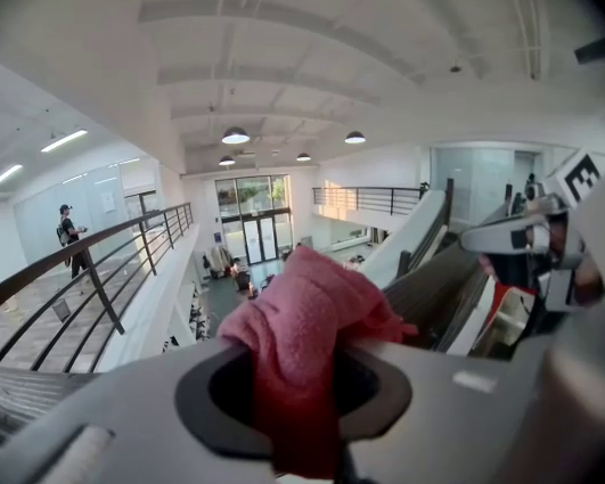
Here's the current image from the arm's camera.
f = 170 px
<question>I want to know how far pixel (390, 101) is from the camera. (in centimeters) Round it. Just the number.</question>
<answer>367</answer>
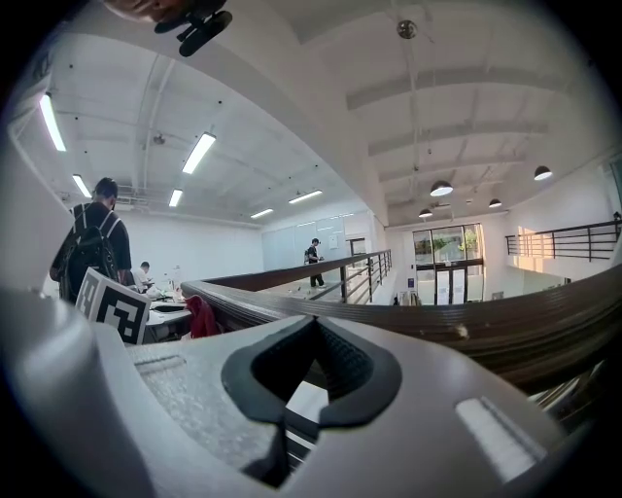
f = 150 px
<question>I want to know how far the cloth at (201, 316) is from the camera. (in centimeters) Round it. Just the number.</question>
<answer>19</answer>
